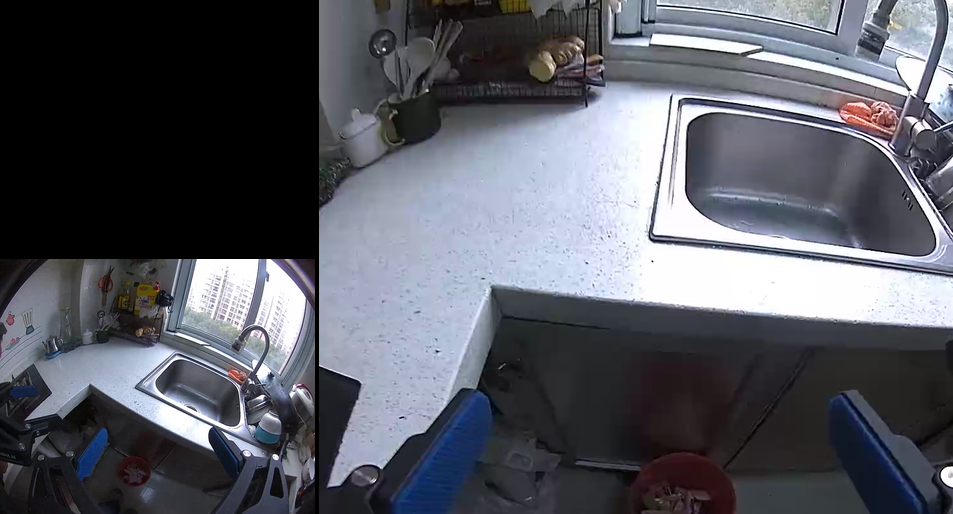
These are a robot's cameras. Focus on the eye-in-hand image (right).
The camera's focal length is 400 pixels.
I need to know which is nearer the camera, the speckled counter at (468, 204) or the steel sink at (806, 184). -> The speckled counter.
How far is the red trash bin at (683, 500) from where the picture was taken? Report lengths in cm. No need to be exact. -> 74 cm.
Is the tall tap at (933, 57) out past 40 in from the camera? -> No.
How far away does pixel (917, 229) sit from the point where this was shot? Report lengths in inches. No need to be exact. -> 19 in.
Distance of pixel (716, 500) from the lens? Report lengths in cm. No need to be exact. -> 71 cm.
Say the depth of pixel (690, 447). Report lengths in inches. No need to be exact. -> 28 in.
